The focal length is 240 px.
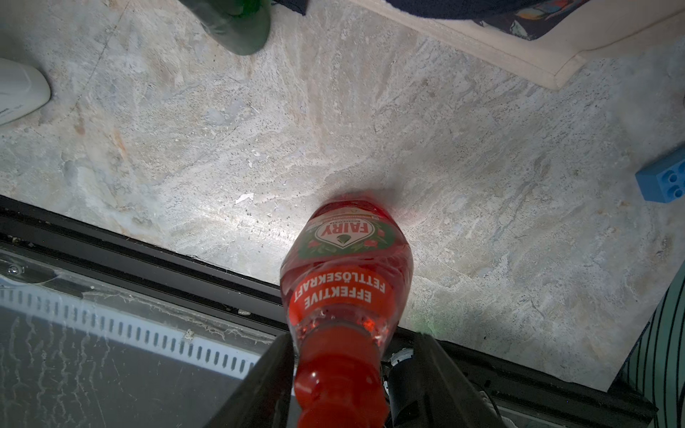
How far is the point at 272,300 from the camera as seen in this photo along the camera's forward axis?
290 mm

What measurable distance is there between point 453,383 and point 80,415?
0.498 meters

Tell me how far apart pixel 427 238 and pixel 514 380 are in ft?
0.698

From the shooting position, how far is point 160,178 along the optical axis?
26.4 cm

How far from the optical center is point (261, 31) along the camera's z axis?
0.723 feet

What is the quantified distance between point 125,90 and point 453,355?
1.522 ft

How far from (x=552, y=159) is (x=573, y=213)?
6.3cm

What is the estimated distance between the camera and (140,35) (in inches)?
9.42

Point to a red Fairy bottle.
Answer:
(348,260)

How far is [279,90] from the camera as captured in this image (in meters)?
0.246

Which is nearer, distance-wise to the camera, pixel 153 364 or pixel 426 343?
pixel 426 343

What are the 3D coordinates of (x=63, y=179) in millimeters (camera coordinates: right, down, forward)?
(-315, -33, 265)

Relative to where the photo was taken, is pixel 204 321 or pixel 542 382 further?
pixel 542 382

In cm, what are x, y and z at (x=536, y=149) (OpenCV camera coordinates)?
(19.7, -6.1, 25.3)

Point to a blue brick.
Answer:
(663, 181)

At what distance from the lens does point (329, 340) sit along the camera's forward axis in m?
0.089

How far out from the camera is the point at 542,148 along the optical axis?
0.829ft

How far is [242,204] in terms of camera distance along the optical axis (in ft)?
0.883
